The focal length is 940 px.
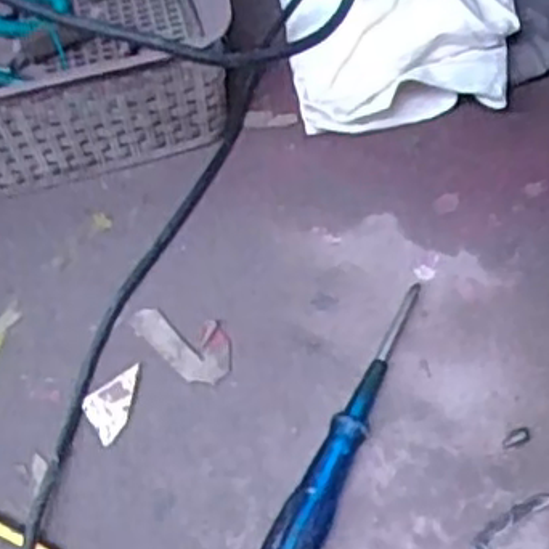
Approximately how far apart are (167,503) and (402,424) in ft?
0.44

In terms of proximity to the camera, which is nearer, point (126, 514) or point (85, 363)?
point (126, 514)

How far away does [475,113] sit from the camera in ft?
2.02

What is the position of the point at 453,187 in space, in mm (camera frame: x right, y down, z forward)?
(113, -55, 592)

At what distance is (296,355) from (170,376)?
73 millimetres

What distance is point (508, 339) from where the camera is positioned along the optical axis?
53.3 cm

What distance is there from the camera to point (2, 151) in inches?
23.15

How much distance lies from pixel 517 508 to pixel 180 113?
0.31 meters

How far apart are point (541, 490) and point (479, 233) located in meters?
0.17

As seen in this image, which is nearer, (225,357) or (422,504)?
(422,504)

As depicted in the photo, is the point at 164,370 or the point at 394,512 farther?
the point at 164,370

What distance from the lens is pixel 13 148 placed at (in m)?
0.59

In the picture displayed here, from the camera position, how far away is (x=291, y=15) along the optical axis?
62.3cm

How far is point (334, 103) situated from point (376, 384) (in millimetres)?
197

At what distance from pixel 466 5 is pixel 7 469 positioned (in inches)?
15.22

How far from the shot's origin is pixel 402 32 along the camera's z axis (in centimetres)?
59.0

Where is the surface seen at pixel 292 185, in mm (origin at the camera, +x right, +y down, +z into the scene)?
(12, -56, 602)

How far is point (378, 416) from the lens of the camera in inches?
20.09

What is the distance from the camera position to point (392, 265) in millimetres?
564

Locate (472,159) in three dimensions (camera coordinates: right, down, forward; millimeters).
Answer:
(127, -73, 600)

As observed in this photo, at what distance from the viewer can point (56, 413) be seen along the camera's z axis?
0.54 metres
